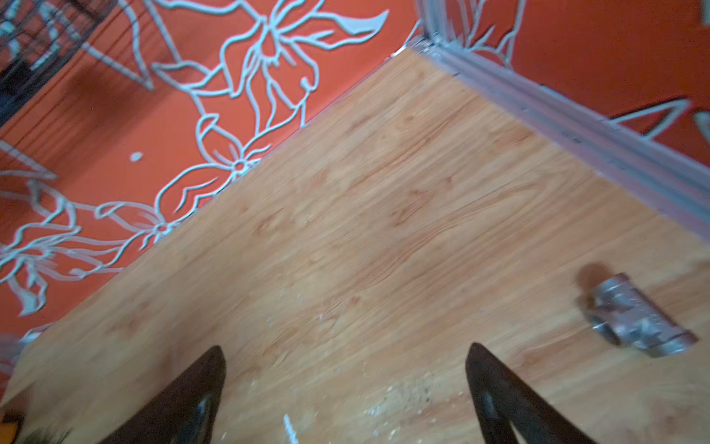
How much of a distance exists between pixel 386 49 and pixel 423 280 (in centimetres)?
43.2

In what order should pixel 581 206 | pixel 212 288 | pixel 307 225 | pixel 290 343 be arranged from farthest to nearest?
pixel 212 288, pixel 307 225, pixel 290 343, pixel 581 206

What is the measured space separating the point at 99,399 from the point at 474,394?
0.588 meters

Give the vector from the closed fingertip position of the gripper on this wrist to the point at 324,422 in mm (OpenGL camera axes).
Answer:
(-23, -136, -146)

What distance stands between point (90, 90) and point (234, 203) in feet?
0.836

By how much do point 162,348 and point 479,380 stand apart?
18.75 inches

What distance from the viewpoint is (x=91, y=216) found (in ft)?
1.641

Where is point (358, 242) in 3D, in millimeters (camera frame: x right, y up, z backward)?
(14, -31, -317)

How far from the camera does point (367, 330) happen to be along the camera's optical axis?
0.262 meters

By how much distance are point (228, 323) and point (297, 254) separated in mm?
135

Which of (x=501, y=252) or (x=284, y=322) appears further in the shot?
(x=284, y=322)

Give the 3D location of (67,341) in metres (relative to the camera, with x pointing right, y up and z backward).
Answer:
(-0.600, -0.250, -0.532)

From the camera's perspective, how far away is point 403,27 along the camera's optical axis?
47.2 centimetres

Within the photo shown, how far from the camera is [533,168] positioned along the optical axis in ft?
0.855

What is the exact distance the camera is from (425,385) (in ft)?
0.714

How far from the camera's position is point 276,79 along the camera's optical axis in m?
0.456

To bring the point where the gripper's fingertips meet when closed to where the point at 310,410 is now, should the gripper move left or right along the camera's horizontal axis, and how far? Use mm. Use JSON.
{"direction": "left", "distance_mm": 38}

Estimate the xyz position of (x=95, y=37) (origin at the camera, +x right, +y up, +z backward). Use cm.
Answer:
(-34.6, 23.0, -34.1)

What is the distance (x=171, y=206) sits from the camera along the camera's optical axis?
54.5cm

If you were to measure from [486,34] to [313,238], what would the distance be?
15.85 inches

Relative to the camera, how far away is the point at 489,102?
323mm

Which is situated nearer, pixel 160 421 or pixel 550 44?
pixel 160 421

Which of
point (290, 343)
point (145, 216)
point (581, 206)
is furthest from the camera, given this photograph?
point (145, 216)

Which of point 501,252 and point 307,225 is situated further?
point 307,225

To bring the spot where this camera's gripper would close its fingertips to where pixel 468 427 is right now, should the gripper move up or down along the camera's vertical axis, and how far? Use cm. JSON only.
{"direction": "down", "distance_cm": 10.3}

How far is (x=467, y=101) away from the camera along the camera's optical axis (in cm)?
33.9

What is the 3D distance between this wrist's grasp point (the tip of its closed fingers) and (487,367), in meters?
0.048
